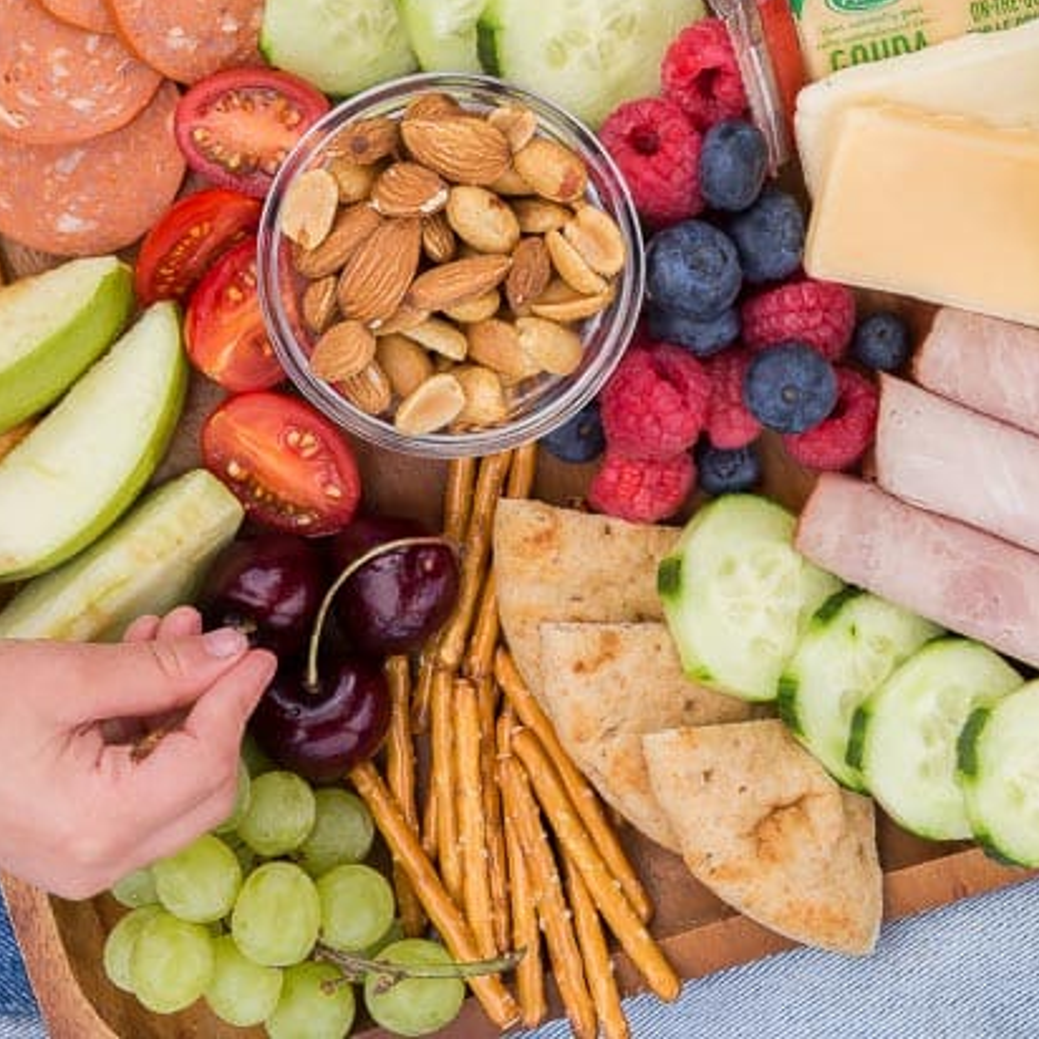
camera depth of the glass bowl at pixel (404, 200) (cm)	58.6
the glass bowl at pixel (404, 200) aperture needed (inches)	3.4
